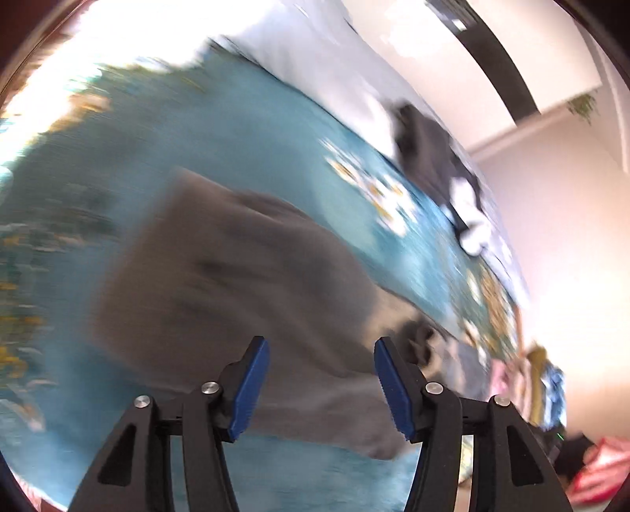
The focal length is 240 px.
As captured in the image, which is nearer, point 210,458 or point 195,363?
point 210,458

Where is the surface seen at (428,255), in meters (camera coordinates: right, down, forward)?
(0.207, -0.041, 0.425)

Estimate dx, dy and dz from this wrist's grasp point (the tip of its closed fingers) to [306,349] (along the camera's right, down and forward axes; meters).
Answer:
(-0.011, 0.028, 0.075)

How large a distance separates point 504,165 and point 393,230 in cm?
328.1

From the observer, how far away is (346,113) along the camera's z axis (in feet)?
1.261

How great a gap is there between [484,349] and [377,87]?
32.43 inches

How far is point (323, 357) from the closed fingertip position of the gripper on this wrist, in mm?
90

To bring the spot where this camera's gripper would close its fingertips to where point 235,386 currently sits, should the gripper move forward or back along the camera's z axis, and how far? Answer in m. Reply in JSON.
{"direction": "back", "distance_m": 0.056}

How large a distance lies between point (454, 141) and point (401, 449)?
1.428 meters

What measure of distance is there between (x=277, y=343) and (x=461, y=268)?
0.513 meters

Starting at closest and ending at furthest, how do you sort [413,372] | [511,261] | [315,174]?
[413,372]
[315,174]
[511,261]

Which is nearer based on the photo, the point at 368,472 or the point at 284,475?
the point at 284,475

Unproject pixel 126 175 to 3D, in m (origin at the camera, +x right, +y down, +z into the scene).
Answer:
(-0.176, -0.093, 0.154)

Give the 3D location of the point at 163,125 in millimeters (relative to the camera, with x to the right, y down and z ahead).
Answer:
(-173, -168, 187)

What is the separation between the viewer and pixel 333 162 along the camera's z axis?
0.343 m

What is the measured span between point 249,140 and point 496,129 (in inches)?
81.13

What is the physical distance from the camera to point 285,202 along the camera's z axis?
0.241m

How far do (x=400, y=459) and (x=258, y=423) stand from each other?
0.214m

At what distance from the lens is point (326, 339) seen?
21.9 centimetres

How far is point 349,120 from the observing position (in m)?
0.396

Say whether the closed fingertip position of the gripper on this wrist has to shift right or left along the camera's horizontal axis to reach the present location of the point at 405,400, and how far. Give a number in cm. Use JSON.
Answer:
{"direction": "right", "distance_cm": 3.0}

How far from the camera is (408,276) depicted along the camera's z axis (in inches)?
14.18

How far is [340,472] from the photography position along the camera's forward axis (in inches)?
7.49

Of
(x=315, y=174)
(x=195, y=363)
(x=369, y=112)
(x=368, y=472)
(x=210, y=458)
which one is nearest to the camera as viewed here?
(x=210, y=458)

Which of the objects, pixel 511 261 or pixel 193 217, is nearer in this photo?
pixel 193 217

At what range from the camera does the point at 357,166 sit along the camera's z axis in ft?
1.252

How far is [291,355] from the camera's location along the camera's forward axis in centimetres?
19.7
